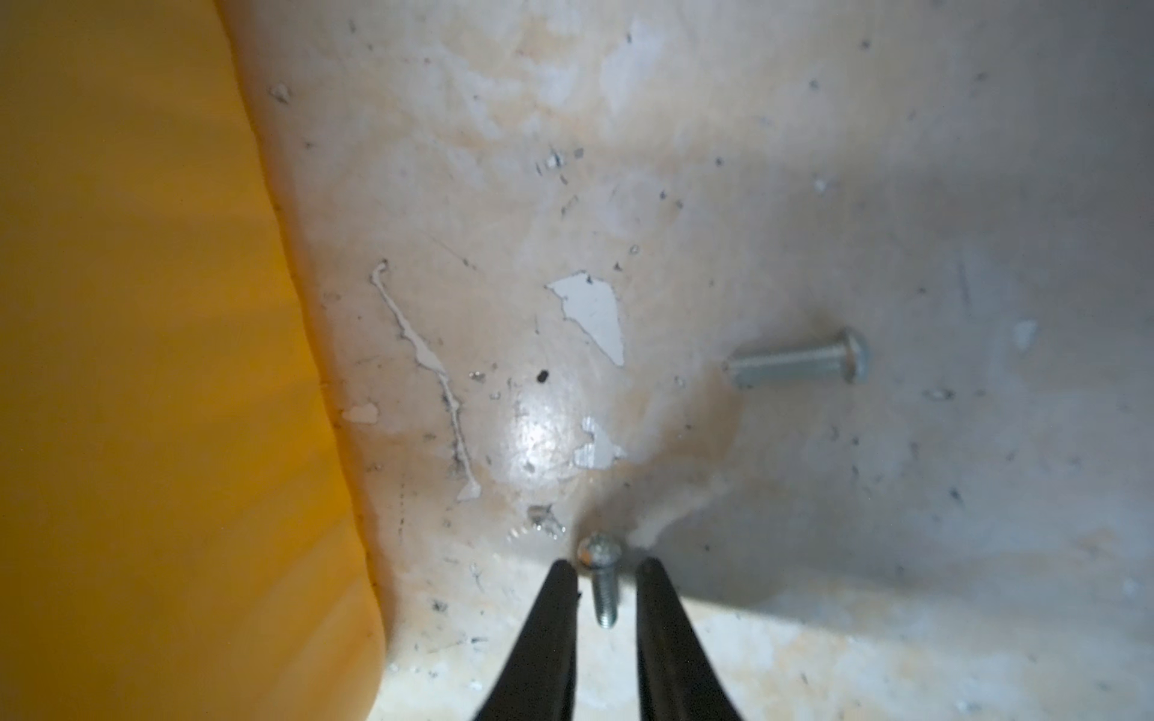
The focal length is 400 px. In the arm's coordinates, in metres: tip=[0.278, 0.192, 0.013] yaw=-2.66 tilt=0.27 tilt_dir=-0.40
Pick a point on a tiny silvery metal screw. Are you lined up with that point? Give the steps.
Tiny silvery metal screw: pixel (598, 549)
Going straight down, the gripper lands at: (604, 582)
Offset right in the image ~ -0.002 m
Offset up in the image ~ 0.008 m
Image right, in the arm's axes = (cos(yaw), sin(yaw)) = (cos(-2.66), sin(-2.66)) = (-0.886, -0.463)
Image up, in the arm's axes = (-sin(yaw), cos(yaw)) = (0.463, -0.886)
Move = offset right * image right + offset up * image up = -0.002 * (-0.886, -0.463) + 0.008 * (0.463, -0.886) = (0.005, -0.006) m
Target = tip + move = (0.278, 0.192) + (0.005, -0.006) = (0.283, 0.186) m
Distance to move = sqrt(0.005**2 + (-0.006)**2) = 0.008 m
Lined up (within 0.02 m)? 0.008 < 0.02, so yes
